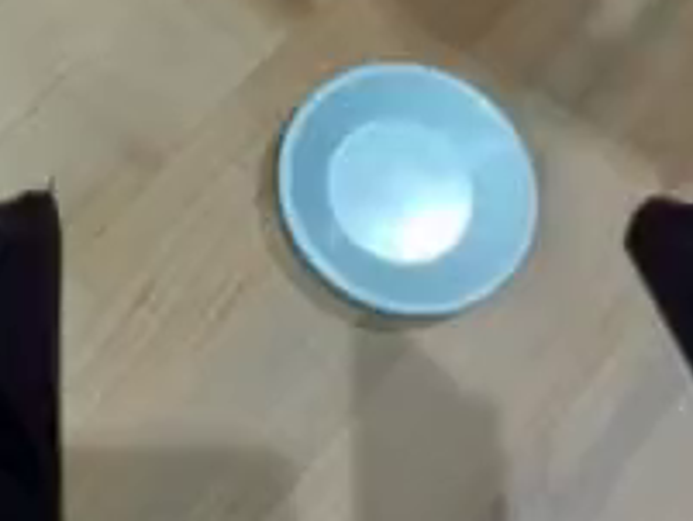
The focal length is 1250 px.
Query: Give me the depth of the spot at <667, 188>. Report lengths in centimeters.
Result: I'd estimate 42.9 centimeters.
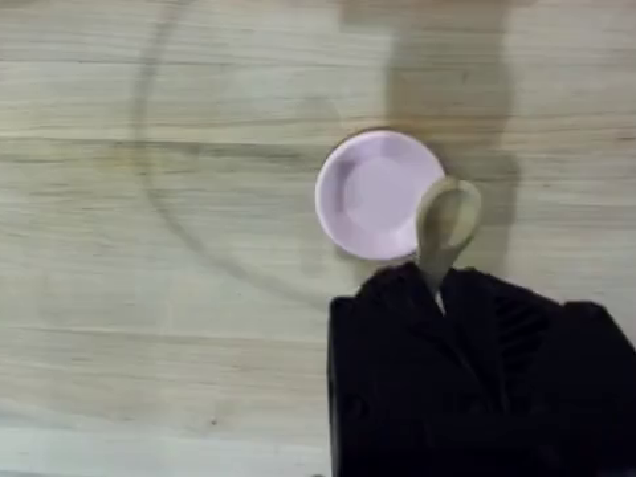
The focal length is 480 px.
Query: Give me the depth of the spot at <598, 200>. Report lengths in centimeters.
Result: I'd estimate 29.1 centimeters.
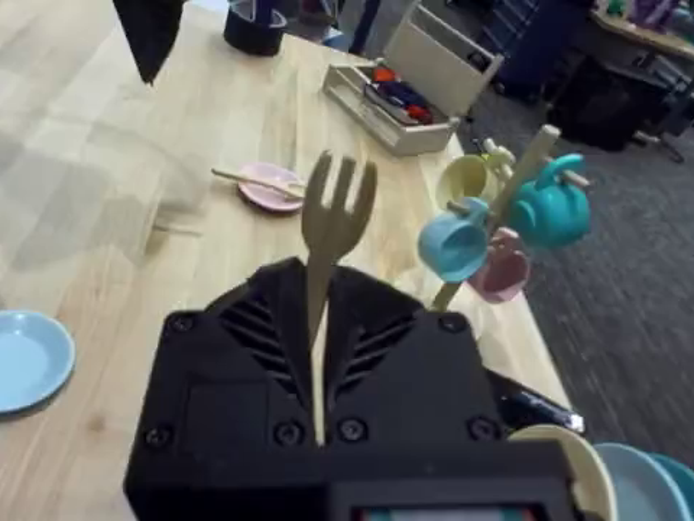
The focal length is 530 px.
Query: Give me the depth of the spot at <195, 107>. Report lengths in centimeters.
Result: I'd estimate 65.5 centimeters.
